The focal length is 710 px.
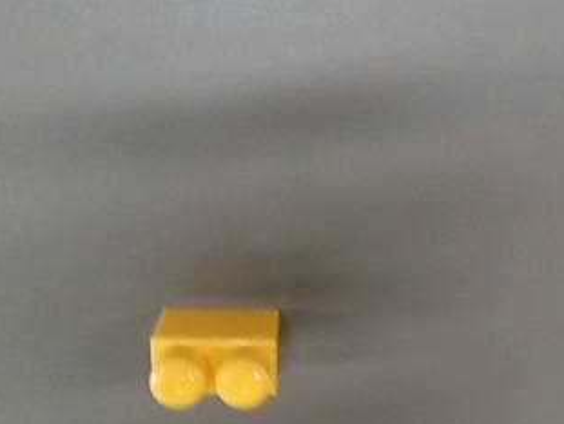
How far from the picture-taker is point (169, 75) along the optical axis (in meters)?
0.350

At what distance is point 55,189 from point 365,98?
0.537 feet

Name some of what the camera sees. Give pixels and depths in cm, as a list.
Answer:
- yellow block [214, 357]: 35.5 cm

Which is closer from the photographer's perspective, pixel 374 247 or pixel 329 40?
pixel 329 40

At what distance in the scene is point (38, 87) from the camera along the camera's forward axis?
0.352m

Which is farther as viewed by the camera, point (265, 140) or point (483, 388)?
point (483, 388)

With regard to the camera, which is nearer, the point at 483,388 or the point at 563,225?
the point at 563,225

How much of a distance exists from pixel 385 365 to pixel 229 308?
0.094 meters

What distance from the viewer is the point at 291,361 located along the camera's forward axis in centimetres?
39.6

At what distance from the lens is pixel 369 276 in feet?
1.246

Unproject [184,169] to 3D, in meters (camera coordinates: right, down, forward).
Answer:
(-0.049, -0.022, 0.364)

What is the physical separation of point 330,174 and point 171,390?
0.436ft

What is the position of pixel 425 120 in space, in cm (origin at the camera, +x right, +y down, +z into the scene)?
(7.3, -4.7, 35.4)

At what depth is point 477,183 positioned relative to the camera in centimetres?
36.4

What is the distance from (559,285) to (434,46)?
15.1cm

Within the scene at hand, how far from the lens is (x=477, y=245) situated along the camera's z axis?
14.72 inches

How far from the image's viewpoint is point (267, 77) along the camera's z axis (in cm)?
34.9

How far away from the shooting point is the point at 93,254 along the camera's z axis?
0.378 m
